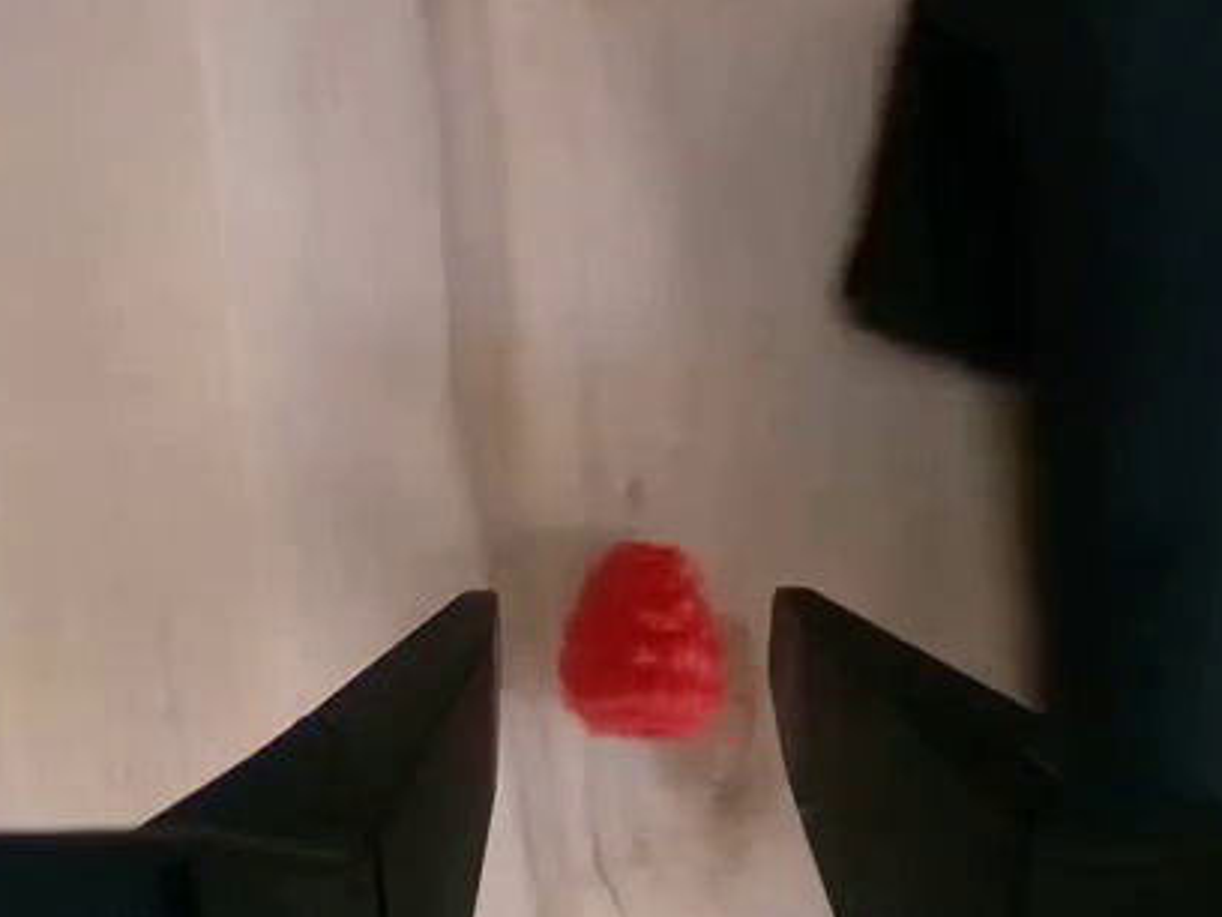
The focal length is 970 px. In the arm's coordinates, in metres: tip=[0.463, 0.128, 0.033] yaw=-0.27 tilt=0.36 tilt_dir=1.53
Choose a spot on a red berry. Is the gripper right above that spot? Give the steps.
Red berry: at (645, 642)
Spot straight below the gripper: (647, 593)
Error right in the image: about 0.000 m
Error up in the image: about -0.006 m
Image right, in the arm's axes = (cos(yaw), sin(yaw)) = (cos(-0.27), sin(-0.27)) = (0.964, -0.267)
Image up, in the arm's axes = (-sin(yaw), cos(yaw)) = (0.267, 0.964)
Move = error right * image right + error up * image up = 0.000 * (0.964, -0.267) + (-0.006) * (0.267, 0.964) = (-0.002, -0.006) m
New position = tip + move = (0.463, 0.128) + (-0.002, -0.006) = (0.461, 0.122) m
Length of the move = sqrt((-0.002)^2 + (-0.006)^2) = 0.006 m
Lined up (within 0.02 m)? 0.006 < 0.02, so yes
